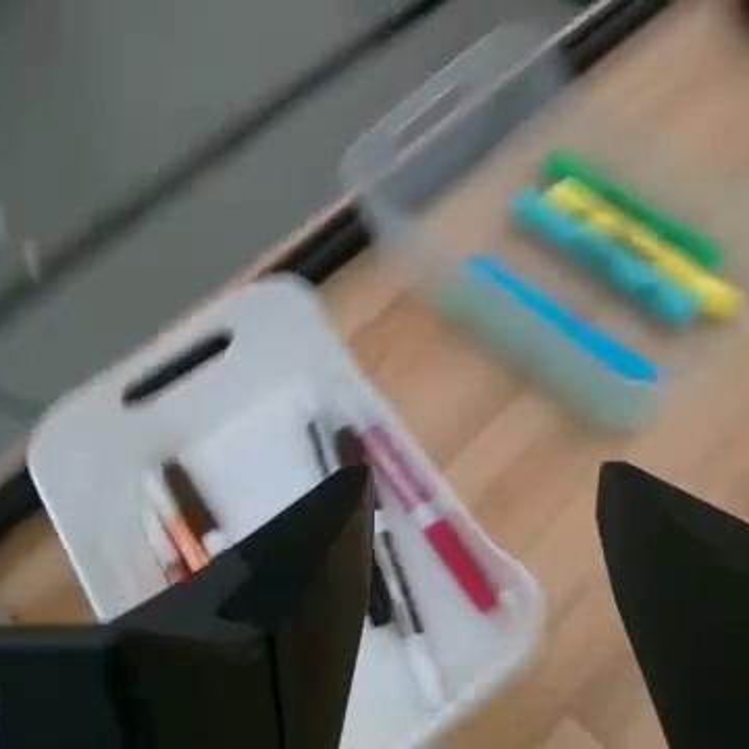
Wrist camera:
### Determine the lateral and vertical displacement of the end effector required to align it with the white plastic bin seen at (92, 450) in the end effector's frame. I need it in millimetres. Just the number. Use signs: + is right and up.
-164, -79

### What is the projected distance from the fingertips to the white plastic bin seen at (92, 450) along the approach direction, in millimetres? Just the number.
179

